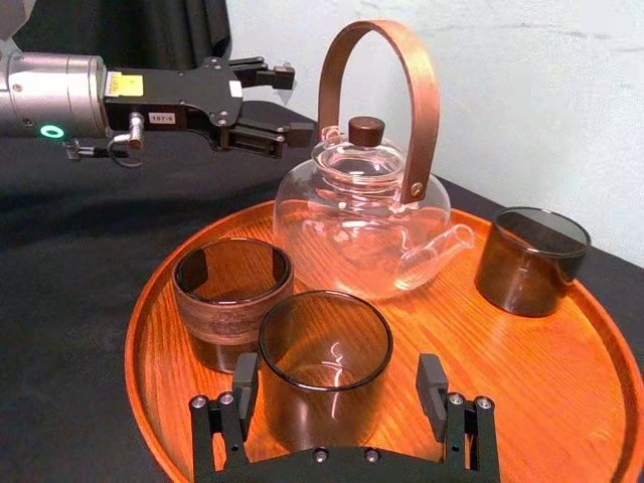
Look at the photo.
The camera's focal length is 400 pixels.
**Question:** what is distance of point (26, 178) to the camera
Give it in centimetres. Digits only.
**Answer:** 48.8

**Question:** how far away is point (528, 269) from the camera in this shot
Give it in centimetres. Digits only.
**Answer:** 28.1

**Question:** Report the depth value at point (227, 322). Give it in centimetres. Digits only.
**Answer:** 21.6

**Question:** camera to point (517, 460) distance pls
Give it in centimetres. Digits only.
**Answer:** 20.7

**Question:** Estimate how far from the lens point (44, 373) is. Give it in centimetres. Digits only.
**Answer:** 24.8

